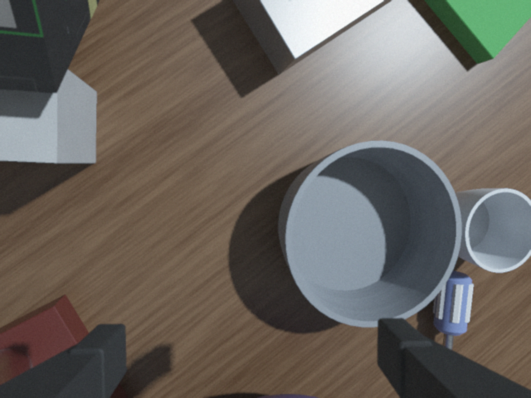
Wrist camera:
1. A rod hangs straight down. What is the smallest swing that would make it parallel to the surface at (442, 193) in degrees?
5
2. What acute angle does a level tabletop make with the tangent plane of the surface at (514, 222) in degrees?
85
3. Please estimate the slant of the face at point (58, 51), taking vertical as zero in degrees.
0
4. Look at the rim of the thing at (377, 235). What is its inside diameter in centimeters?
10
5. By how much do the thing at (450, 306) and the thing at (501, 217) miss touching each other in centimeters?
1
